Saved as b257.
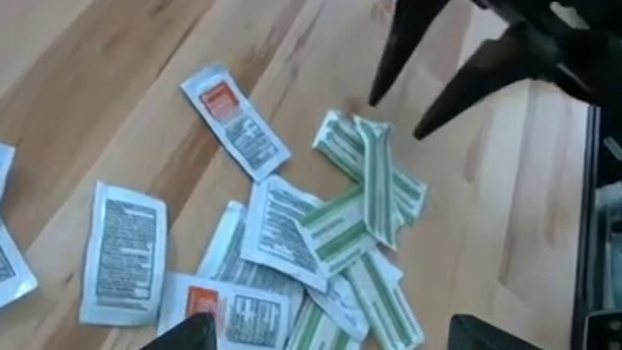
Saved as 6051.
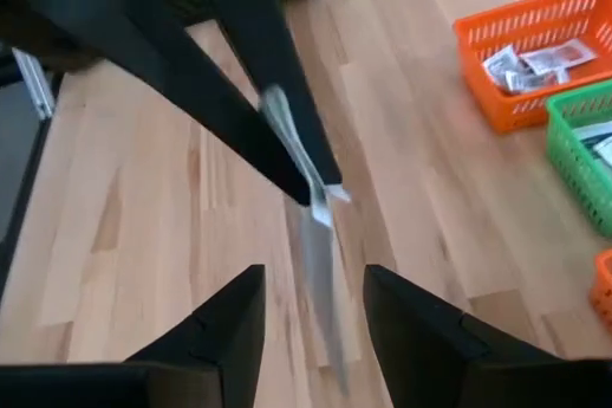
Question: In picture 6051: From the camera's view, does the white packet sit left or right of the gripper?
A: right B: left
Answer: A: right

